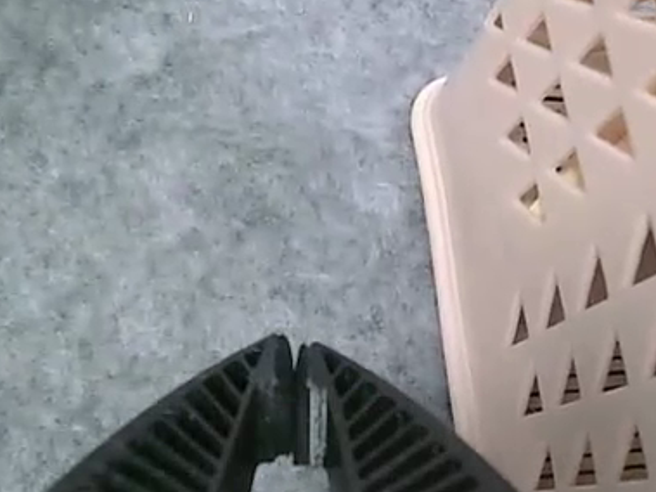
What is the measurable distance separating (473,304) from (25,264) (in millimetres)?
111

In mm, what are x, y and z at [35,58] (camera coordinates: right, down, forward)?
(-77, -50, 209)

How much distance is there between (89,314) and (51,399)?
0.069 feet

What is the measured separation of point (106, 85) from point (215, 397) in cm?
12.2

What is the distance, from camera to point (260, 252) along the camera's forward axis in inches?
8.02

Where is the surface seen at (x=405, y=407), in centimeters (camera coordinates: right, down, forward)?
(1.1, 2.3, 11.2)

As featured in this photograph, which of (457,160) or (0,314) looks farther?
(457,160)

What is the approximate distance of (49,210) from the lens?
195mm

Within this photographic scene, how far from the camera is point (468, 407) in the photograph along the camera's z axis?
0.198 meters

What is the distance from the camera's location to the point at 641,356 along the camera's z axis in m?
0.134

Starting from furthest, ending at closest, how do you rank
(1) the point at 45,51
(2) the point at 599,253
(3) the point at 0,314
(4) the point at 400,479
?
(1) the point at 45,51
(3) the point at 0,314
(2) the point at 599,253
(4) the point at 400,479

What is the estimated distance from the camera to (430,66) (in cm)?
23.8

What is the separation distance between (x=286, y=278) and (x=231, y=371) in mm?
79

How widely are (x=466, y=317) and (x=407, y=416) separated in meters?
0.098

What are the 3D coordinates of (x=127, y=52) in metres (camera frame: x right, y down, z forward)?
(-0.055, -0.053, 0.216)

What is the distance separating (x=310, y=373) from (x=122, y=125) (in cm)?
11.1

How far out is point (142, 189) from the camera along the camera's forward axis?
20.2 centimetres

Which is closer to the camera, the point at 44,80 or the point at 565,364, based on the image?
the point at 565,364

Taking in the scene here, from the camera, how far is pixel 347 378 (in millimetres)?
124

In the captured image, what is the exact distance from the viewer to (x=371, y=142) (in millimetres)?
223

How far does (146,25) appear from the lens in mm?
220

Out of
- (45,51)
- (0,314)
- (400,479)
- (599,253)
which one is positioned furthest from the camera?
(45,51)

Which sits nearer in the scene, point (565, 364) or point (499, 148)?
point (565, 364)
